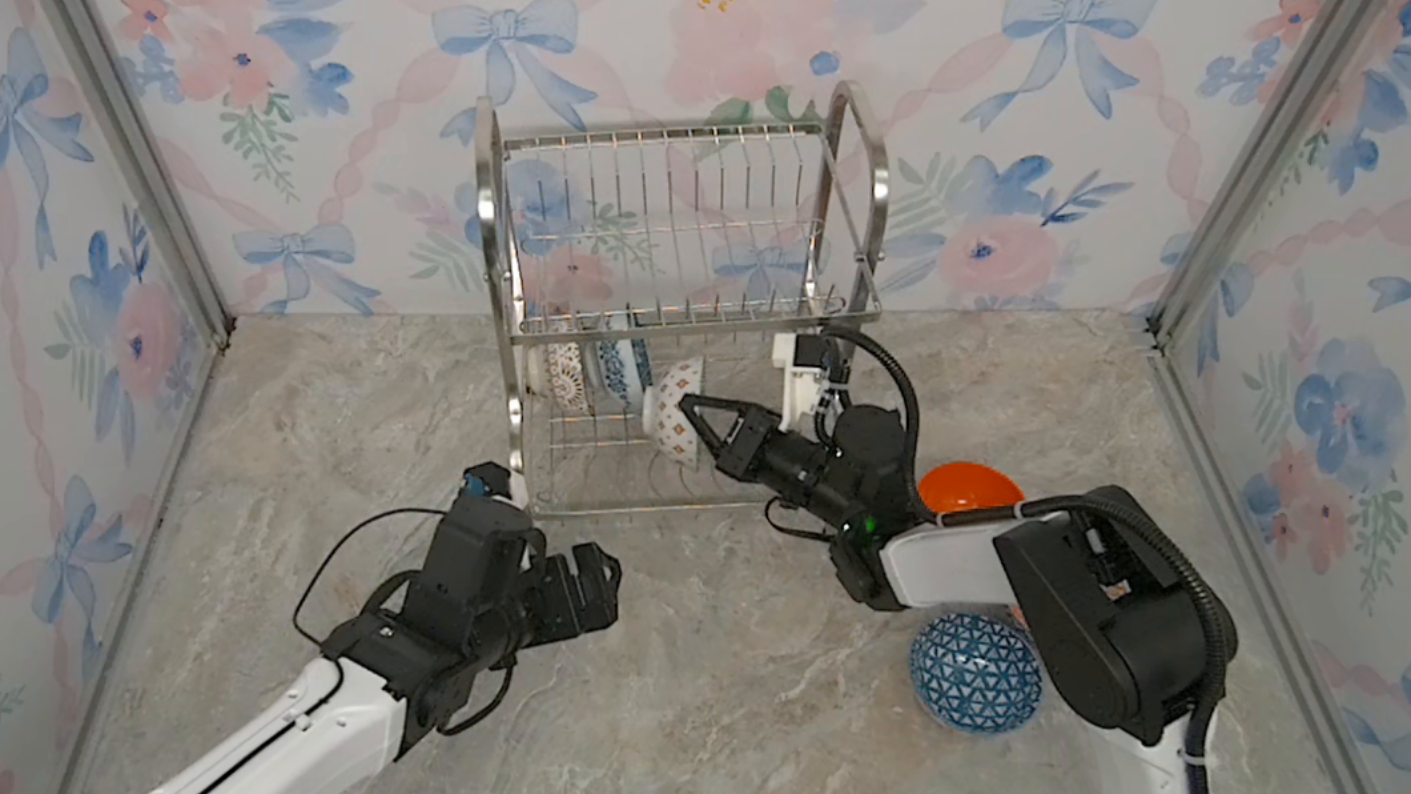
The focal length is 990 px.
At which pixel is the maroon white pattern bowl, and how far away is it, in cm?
(563, 364), 100.3 cm
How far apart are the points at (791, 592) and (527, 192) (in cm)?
52.7
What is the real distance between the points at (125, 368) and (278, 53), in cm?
37.4
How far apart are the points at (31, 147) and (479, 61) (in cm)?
41.9
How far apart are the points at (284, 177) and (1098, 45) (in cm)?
86.3
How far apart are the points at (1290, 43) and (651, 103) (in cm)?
63.1
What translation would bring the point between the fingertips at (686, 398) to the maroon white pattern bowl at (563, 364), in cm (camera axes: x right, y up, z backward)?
-12.1, 3.6, -5.8
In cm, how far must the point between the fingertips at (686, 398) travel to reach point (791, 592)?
22.6
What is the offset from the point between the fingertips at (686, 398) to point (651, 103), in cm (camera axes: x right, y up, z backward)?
-3.1, 31.0, -9.0
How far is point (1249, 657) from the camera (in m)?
0.950
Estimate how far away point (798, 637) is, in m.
0.964
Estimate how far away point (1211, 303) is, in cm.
117.3
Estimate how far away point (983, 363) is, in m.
1.193
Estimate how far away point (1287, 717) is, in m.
0.916
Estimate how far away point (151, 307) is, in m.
1.126
